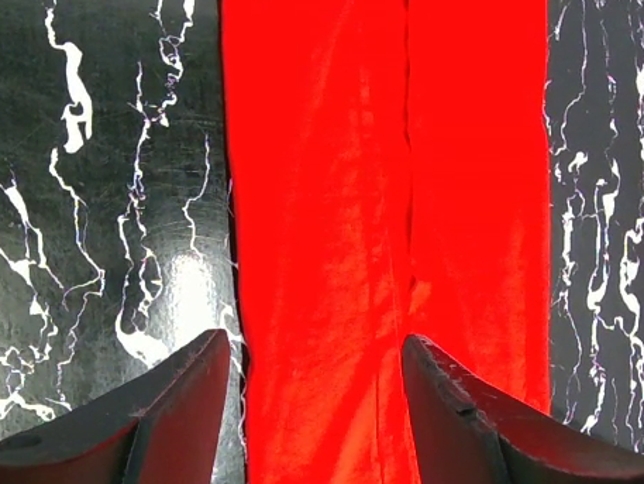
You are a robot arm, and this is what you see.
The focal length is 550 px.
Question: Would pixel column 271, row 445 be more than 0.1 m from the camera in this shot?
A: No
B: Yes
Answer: B

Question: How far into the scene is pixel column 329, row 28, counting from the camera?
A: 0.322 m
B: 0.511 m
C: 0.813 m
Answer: A

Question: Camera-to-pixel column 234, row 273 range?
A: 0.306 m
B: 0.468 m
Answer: A

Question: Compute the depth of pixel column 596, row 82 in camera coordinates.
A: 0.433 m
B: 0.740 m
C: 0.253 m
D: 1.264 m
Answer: A

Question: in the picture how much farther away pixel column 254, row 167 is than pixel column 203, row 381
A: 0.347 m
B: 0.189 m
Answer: B

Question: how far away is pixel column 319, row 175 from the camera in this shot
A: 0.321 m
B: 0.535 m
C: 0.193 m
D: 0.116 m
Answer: A

